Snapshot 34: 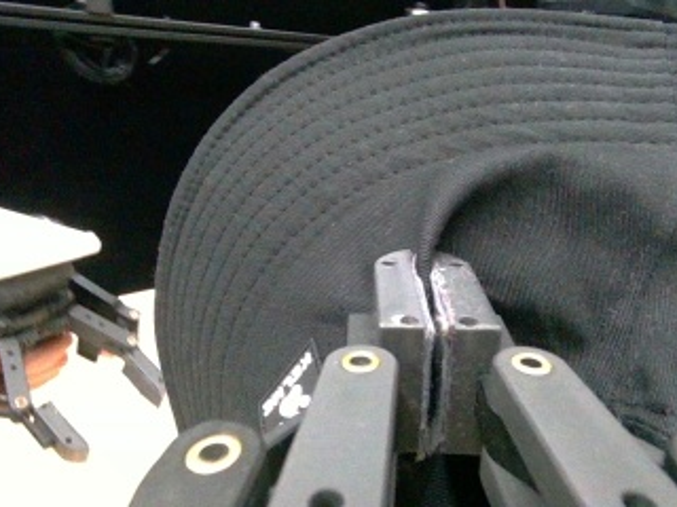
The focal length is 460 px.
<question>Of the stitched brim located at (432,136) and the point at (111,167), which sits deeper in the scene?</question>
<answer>the point at (111,167)</answer>
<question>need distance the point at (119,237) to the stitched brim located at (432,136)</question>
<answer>1.231 m</answer>
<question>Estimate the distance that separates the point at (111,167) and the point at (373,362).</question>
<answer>1.226 m</answer>
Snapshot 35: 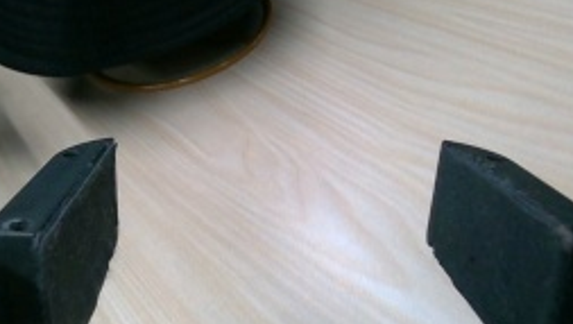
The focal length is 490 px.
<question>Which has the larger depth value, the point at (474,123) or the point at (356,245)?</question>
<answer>the point at (474,123)</answer>
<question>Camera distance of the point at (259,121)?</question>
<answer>0.300 m</answer>
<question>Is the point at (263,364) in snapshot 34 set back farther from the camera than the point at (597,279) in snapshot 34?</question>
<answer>yes</answer>
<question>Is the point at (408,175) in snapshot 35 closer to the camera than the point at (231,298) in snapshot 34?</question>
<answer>no</answer>
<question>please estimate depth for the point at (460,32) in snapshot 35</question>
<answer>0.330 m</answer>
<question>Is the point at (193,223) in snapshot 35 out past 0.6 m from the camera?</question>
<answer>no</answer>
